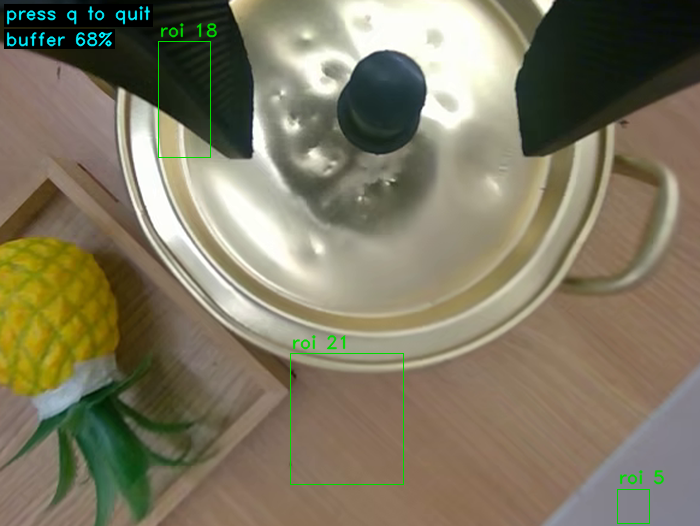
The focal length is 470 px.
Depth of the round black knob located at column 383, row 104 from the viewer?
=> 13.6 centimetres
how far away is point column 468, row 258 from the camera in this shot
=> 16.8 centimetres
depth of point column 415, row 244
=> 16.7 centimetres
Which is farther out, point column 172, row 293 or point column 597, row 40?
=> point column 172, row 293
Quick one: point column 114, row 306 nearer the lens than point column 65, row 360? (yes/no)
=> no
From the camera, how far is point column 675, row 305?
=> 24.4 centimetres
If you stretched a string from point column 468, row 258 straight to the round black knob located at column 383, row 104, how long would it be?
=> 6.4 centimetres
